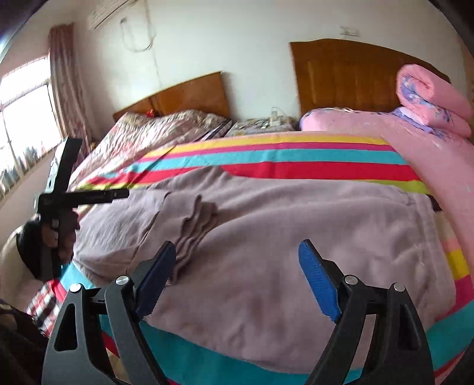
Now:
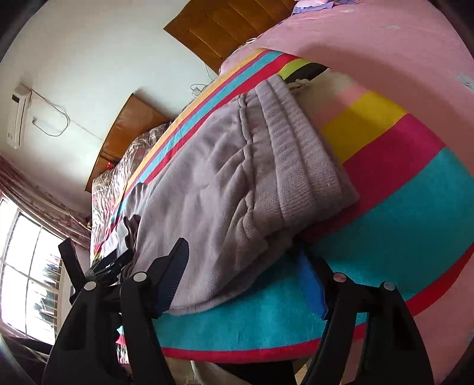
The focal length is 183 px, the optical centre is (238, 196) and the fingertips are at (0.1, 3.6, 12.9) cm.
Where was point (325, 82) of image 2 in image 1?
[440, 221]
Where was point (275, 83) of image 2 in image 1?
[429, 206]
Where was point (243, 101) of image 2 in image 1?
[408, 201]
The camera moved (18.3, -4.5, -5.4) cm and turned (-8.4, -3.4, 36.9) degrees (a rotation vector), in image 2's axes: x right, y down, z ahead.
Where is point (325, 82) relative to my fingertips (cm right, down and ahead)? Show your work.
Same point in image 1: (440, 221)
Lens distortion: too large to triangulate
Depth by eye ≈ 17.2 cm
Right of the camera ≈ 10.6 cm
Down from the camera ≈ -13.9 cm
Offset = (right, down, depth) − fingertips = (10.6, -13.9, 17.2) − (0.1, 3.6, 12.9) = (10.5, -17.5, 4.3) cm
Is that point where the fingertips would close? no
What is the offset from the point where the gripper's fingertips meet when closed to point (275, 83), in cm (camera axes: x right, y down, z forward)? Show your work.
Same point in image 1: (429, 206)
Lens distortion: too large to triangulate
Depth by eye ≈ 19.0 cm
Right of the camera ≈ 4.4 cm
Down from the camera ≈ -13.7 cm
Offset = (right, down, depth) − fingertips = (4.4, -13.7, 19.0) − (0.1, 3.6, 12.9) = (4.3, -17.3, 6.1) cm
Is that point where the fingertips would close? no
